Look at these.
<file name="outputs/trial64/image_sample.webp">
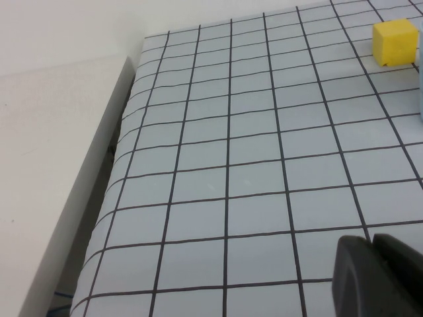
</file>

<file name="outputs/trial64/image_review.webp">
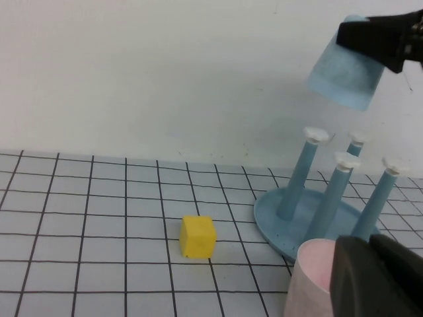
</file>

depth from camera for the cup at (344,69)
13.4 in.
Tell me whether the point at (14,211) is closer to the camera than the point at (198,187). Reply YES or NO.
YES.
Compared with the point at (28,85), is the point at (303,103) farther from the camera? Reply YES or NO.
YES.
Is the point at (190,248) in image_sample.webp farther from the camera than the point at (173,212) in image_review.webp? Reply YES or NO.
NO.
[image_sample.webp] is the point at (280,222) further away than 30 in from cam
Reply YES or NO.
NO.
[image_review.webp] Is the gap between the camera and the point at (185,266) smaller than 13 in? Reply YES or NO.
NO.
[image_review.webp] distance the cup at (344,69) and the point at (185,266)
9.8 in.
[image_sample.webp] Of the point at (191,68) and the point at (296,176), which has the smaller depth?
The point at (296,176).
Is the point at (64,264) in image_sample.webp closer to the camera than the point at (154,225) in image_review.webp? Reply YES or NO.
YES.
